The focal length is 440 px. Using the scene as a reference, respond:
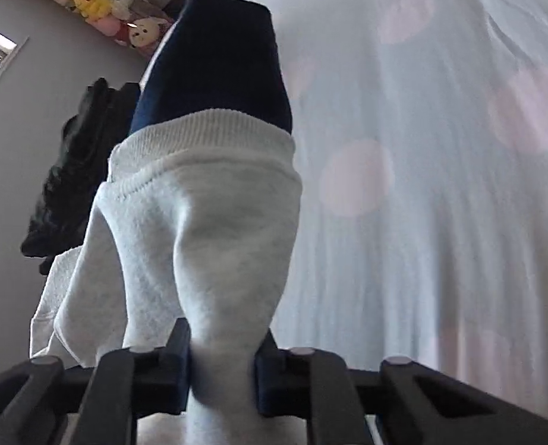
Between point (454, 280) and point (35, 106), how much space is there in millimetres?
1871

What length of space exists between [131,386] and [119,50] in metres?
2.26

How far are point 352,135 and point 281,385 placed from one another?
0.31 m

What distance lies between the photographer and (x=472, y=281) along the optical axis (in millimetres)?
233

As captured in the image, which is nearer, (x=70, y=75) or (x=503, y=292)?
(x=503, y=292)

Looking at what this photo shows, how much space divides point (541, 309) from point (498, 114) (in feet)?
0.46

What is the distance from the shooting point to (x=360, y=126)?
37.2 cm

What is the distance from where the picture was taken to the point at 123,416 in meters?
0.07

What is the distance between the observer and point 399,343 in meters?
0.25

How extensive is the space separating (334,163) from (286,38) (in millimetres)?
271

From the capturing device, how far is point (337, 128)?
396 mm

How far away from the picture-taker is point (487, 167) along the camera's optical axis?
262mm

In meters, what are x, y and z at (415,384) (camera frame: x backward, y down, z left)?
(-0.078, 0.031, -0.028)

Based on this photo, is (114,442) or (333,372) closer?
(114,442)

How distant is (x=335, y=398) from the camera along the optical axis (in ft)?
0.25

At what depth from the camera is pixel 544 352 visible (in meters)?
0.18

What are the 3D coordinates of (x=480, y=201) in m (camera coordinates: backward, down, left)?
(-0.254, -0.013, -0.128)

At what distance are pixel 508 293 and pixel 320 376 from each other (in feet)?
0.57

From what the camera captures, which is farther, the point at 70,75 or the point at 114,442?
the point at 70,75

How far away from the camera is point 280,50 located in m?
0.56

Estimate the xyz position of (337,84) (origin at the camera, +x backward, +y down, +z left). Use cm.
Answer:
(-42.4, -13.6, -6.5)

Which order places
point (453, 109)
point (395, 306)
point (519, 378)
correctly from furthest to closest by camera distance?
point (453, 109) → point (395, 306) → point (519, 378)

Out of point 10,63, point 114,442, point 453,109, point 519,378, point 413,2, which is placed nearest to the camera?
point 114,442
